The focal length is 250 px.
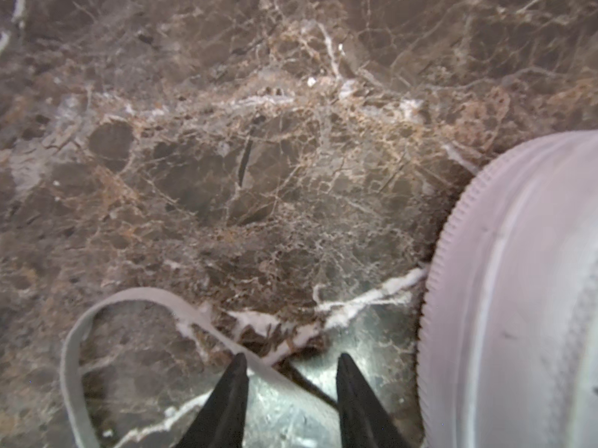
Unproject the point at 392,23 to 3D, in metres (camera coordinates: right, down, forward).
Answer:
(0.036, -0.072, 0.097)

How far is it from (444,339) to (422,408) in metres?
0.036

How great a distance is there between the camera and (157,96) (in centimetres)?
9.2

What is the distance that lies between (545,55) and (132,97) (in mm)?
161

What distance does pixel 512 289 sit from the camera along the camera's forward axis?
0.075 metres

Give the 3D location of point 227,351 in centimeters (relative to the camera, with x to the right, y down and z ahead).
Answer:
(-3.0, 4.9, 10.3)

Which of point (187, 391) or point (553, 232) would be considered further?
point (187, 391)

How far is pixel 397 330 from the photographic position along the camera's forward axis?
0.358 feet

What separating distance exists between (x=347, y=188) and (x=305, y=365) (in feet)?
0.234

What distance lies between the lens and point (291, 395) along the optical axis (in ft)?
0.352

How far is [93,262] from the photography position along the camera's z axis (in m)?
0.095

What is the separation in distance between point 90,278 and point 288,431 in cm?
10.1

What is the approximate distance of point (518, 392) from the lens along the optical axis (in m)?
0.070

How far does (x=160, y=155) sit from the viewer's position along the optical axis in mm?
94

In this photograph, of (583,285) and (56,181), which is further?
(56,181)

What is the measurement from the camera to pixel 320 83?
0.318 ft

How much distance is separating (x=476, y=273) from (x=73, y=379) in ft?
0.510

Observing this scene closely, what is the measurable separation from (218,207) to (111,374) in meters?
0.077

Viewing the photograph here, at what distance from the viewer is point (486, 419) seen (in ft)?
0.257

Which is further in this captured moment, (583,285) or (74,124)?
(74,124)

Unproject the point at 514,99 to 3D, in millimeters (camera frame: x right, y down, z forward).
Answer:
(86, -47, 104)
